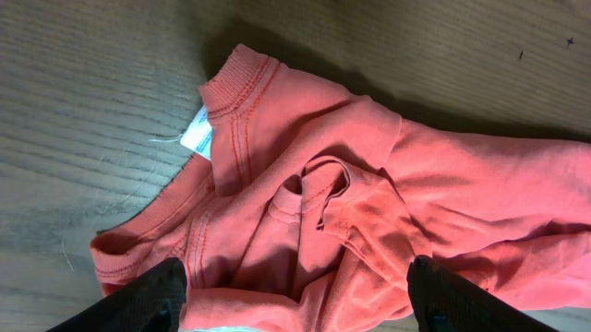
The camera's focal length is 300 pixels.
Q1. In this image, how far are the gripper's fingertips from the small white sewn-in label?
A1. 10.8 centimeters

